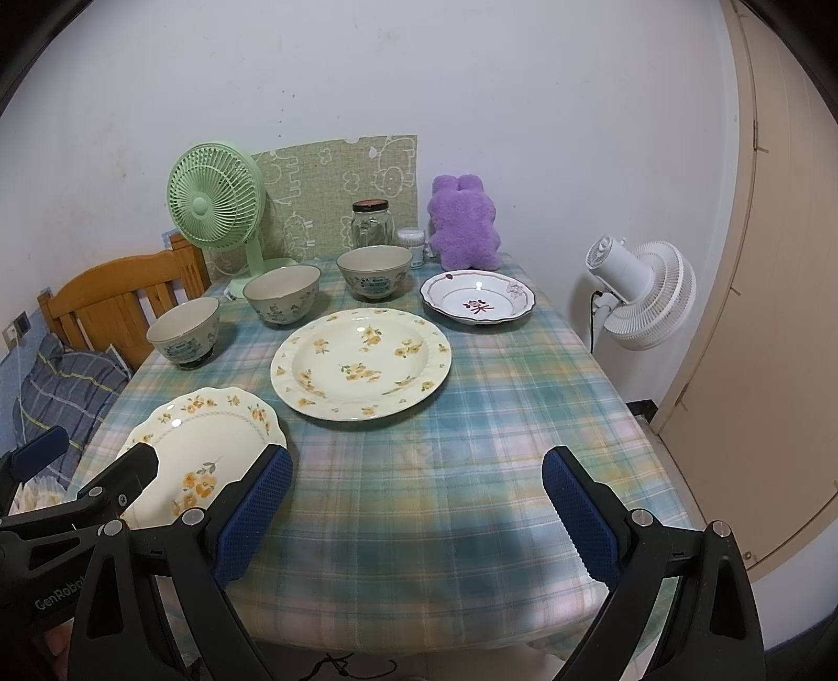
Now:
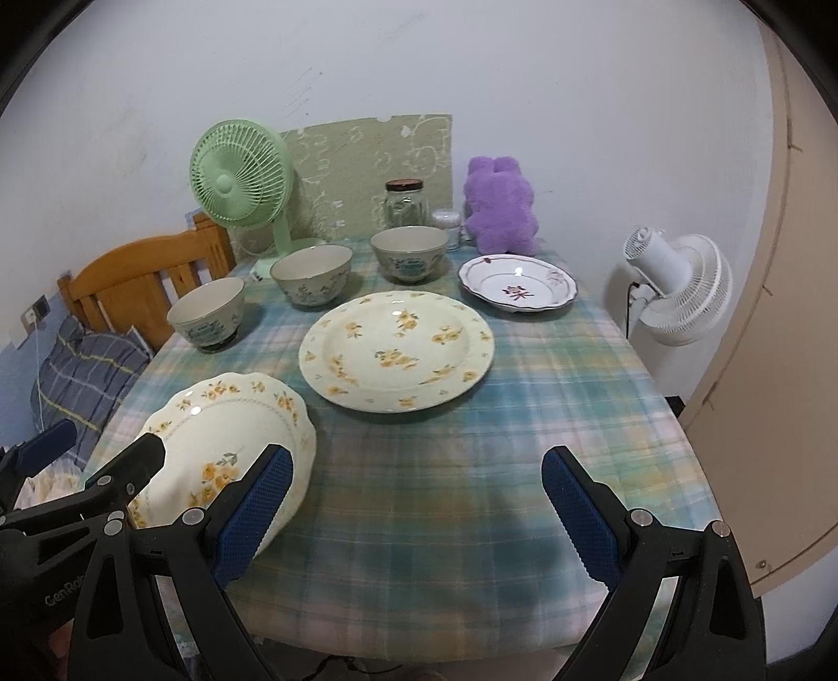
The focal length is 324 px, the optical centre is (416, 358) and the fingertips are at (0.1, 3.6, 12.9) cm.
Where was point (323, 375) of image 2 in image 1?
[293, 388]
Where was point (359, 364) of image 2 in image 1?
[326, 378]
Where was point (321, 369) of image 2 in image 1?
[291, 383]
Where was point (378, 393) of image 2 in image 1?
[343, 403]
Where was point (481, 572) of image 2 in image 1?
[443, 565]
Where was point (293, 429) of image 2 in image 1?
[266, 438]
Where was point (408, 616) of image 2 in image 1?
[377, 607]
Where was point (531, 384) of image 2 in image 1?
[489, 392]
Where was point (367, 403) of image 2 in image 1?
[333, 413]
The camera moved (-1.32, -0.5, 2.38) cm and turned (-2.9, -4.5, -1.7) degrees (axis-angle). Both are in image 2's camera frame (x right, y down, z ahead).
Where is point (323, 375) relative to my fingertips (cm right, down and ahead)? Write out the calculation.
In image 1: (293, 388)
Lens distortion: small
With the camera's turn undone = (293, 388) rotated by (2.9, 4.5, 1.7) degrees = (321, 368)
Shift in y = 368 − 375 = -7 px, too small to triangulate
Depth by eye ≈ 30.4 cm
Right of the camera ≈ -9.0 cm
Down from the camera ≈ 1.6 cm
Offset = (right, down, depth) − fingertips = (-9.0, 1.6, 30.4) − (0.1, 3.6, 12.9) = (-9.1, -2.0, 17.5) cm
If I closed now, would that point be between the fingertips? no
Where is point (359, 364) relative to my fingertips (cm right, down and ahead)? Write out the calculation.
In image 1: (326, 378)
Lens distortion: small
With the camera's turn undone = (326, 378) rotated by (2.9, 4.5, 1.7) degrees = (353, 359)
Shift in x = 353 − 359 = -6 px, too small to triangulate
Depth by eye ≈ 35.3 cm
Right of the camera ≈ -6.4 cm
Down from the camera ≈ 0.7 cm
Offset = (right, down, depth) − fingertips = (-6.4, 0.7, 35.3) − (0.1, 3.6, 12.9) = (-6.5, -2.9, 22.4) cm
If I closed now, would that point be between the fingertips? no
